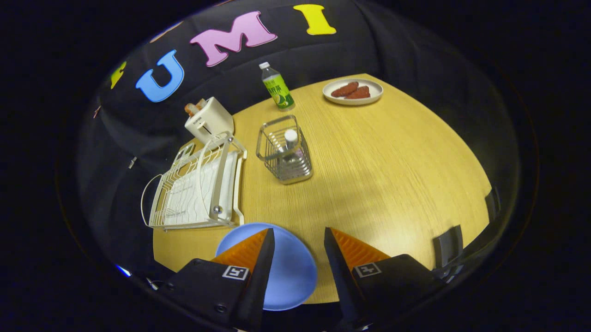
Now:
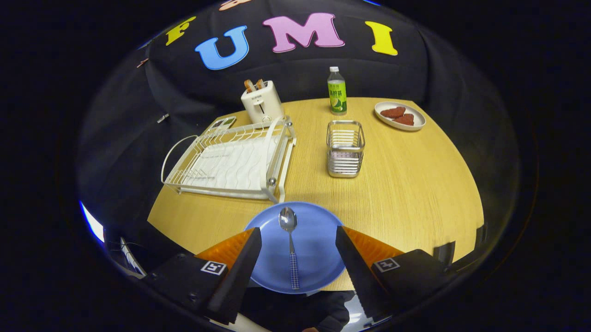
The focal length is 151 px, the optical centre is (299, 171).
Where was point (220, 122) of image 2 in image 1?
[182, 153]
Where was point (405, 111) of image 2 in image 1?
[359, 85]
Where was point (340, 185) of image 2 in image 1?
[295, 191]
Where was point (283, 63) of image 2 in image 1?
[221, 74]
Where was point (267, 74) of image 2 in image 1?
[209, 91]
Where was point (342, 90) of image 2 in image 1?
[280, 84]
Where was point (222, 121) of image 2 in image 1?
[183, 150]
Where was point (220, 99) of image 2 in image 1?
[178, 128]
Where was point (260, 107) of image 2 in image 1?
[205, 129]
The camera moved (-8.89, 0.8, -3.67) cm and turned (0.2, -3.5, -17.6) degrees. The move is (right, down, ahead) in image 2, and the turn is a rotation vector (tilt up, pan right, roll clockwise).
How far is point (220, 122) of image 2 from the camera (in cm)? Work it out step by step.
In image 1: (182, 153)
Lens distortion: too large to triangulate
Depth ~ 68.1 cm
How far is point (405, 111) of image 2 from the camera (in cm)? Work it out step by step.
In image 1: (359, 85)
Lens distortion: too large to triangulate
Depth ~ 43.6 cm
